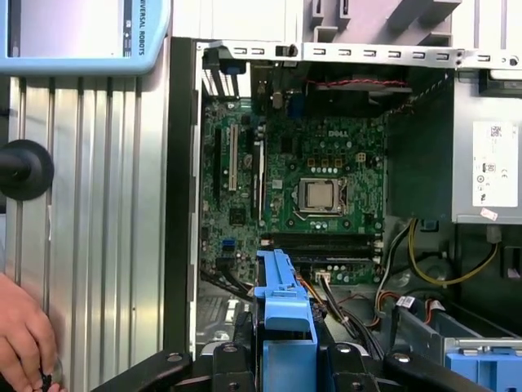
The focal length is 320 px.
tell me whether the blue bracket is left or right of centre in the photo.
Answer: left
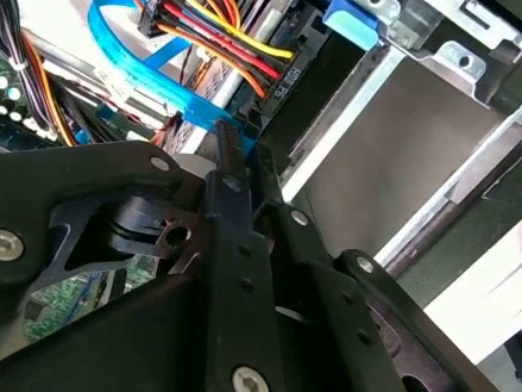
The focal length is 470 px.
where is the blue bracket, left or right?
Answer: right
